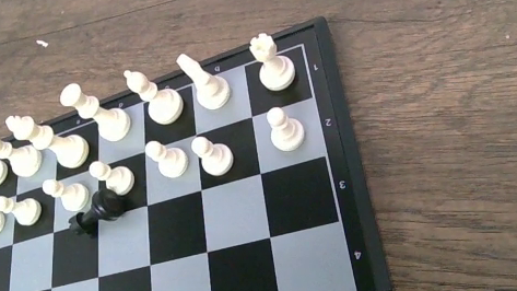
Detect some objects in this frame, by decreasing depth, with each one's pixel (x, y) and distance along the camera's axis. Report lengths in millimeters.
white chess piece: [71, 151]; 242 mm
white chess piece: [113, 125]; 237 mm
white chess piece: [74, 197]; 233 mm
white chess piece: [165, 106]; 226 mm
white chess piece: [119, 179]; 224 mm
black chess piece: [106, 205]; 217 mm
white chess piece: [213, 92]; 215 mm
white chess piece: [173, 162]; 215 mm
white chess piece: [277, 72]; 208 mm
white chess piece: [216, 160]; 206 mm
white chess piece: [288, 132]; 194 mm

